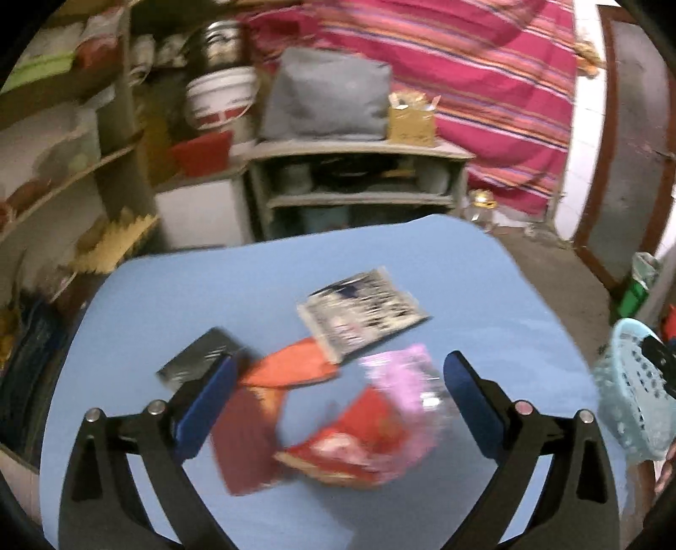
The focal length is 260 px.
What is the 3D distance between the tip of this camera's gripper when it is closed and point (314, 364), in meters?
0.11

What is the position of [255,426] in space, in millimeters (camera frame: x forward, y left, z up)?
(166, 63, -112)

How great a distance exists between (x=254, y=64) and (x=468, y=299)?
1152 mm

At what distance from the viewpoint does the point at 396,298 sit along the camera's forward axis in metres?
0.28

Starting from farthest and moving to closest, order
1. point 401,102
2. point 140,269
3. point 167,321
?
point 401,102 → point 140,269 → point 167,321

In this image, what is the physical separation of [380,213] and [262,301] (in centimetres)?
93.3

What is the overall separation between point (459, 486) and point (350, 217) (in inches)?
42.36

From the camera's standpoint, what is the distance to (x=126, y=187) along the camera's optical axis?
2.023 ft

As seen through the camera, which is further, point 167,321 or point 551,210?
point 551,210

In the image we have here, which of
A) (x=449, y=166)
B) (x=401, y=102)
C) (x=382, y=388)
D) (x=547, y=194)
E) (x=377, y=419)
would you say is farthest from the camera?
(x=547, y=194)

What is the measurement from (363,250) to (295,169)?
2.080 ft

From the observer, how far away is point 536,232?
131.9 centimetres

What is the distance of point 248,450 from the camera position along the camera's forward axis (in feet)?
0.49

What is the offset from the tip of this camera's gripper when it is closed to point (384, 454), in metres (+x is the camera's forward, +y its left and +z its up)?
(0.014, -0.031, -0.084)

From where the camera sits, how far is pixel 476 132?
1.00 m

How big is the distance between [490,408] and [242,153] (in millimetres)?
998

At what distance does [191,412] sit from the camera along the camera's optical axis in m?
0.06

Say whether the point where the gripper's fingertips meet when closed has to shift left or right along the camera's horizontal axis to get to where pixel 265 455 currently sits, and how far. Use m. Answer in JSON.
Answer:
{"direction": "left", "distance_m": 0.054}

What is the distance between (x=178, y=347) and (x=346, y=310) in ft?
0.65

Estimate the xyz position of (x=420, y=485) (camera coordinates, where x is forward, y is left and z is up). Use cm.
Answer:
(14.4, -6.3, -15.9)

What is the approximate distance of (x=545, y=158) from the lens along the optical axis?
3.394ft

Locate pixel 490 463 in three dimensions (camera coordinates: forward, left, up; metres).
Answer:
(0.147, -0.127, -0.155)

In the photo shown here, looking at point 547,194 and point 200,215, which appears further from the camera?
point 547,194

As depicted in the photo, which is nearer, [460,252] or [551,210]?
[460,252]

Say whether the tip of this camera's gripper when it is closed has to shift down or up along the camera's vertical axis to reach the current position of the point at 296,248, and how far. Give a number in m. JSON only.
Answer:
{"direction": "up", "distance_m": 0.078}

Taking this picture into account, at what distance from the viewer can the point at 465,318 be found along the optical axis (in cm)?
27.2

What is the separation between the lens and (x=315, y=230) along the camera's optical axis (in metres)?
1.14
